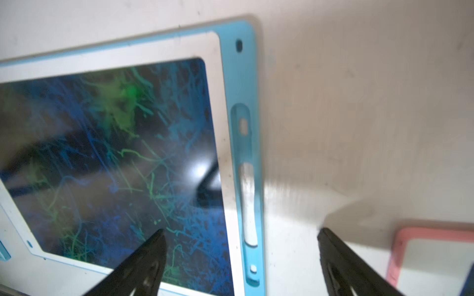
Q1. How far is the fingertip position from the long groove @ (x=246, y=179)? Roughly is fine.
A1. 3 cm

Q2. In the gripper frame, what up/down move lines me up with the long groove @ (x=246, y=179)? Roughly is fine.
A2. up 3 cm

